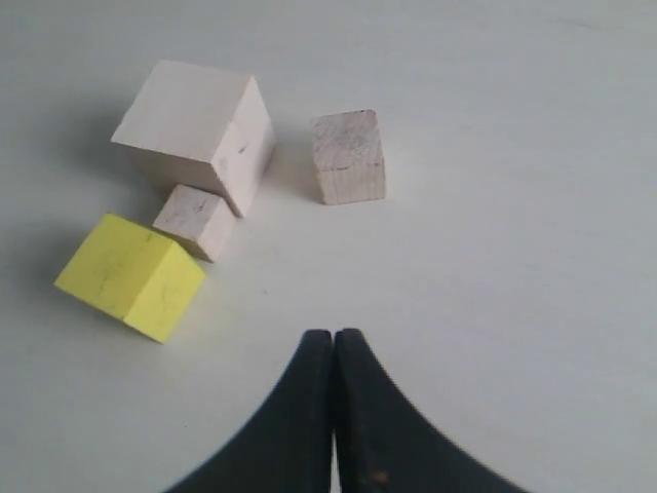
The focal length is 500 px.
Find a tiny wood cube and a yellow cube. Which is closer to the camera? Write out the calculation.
Tiny wood cube: at (195, 216), depth ≈ 36.8 cm
Yellow cube: at (128, 271), depth ≈ 33.0 cm
Depths: 33.0 < 36.8
Answer: yellow cube
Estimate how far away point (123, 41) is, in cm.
52.4
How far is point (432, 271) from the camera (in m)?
0.365
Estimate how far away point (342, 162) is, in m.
0.359
